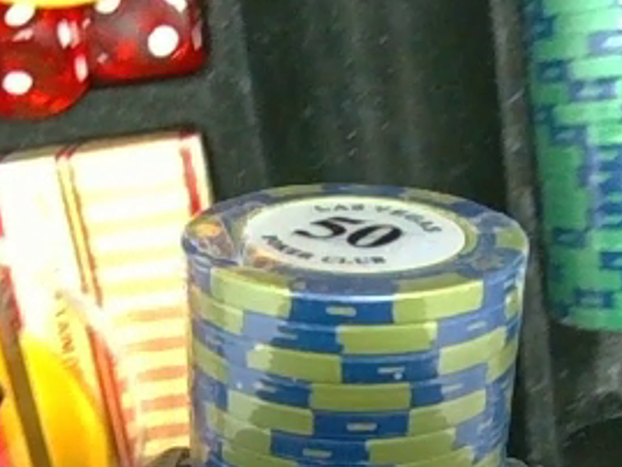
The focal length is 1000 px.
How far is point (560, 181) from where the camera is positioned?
16.4cm

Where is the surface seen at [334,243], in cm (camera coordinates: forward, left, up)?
(11.3, -0.3, -0.1)

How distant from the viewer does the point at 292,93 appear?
182 millimetres

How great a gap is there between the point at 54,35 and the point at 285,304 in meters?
0.081

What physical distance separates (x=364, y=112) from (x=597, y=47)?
1.86 inches

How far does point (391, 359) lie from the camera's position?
0.332 ft

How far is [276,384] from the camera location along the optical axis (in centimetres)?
10.4

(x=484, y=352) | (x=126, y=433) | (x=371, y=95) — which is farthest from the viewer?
(x=371, y=95)

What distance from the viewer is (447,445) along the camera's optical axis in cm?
10.7

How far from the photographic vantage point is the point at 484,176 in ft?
0.599

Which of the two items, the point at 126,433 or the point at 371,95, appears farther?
the point at 371,95

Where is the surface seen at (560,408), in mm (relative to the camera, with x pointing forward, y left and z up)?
(191, -49, -34)

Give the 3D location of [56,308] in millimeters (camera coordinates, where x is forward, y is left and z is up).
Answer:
(163, 41, -12)

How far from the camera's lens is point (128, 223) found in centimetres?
16.4

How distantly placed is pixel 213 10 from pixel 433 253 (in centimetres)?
7.3

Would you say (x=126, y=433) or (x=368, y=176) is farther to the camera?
(x=368, y=176)

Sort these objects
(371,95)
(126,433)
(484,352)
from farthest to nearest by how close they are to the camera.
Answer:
(371,95) > (126,433) > (484,352)

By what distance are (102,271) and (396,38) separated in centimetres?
6.7

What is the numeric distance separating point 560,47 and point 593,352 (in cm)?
6.6

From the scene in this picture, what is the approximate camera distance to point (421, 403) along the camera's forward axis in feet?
0.340

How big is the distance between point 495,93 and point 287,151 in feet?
0.124

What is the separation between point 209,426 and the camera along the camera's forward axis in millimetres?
114
